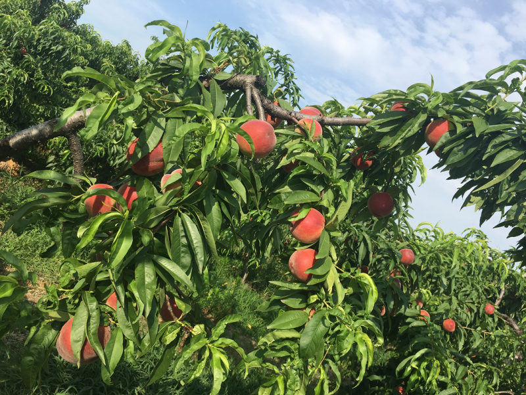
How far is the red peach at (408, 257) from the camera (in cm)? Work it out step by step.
Endpoints: (407, 248), (407, 265)
Actual size ~ 12.9 cm
Size in the image = 265 - 248 = 17 px
Focal length ~ 360 px
Depth = focal length * actual size / size in the image = 360 * 12.9 / 17 = 273.2 cm
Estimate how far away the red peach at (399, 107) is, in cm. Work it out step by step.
Endpoints: (390, 108), (407, 108)
Actual size ~ 7.1 cm
Size in the image = 407 - 390 = 17 px
Depth = focal length * actual size / size in the image = 360 * 7.1 / 17 = 150.4 cm
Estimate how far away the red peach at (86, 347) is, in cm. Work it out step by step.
Endpoints: (57, 337), (104, 348)
Actual size ~ 13.2 cm
Size in the image = sqrt((104 - 57)**2 + (348 - 337)**2) = 48 px
Depth = focal length * actual size / size in the image = 360 * 13.2 / 48 = 99.0 cm
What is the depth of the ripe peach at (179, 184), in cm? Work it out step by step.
Endpoints: (160, 184), (201, 182)
Actual size ~ 11.4 cm
Size in the image = sqrt((201 - 160)**2 + (184 - 182)**2) = 41 px
Depth = focal length * actual size / size in the image = 360 * 11.4 / 41 = 100.1 cm
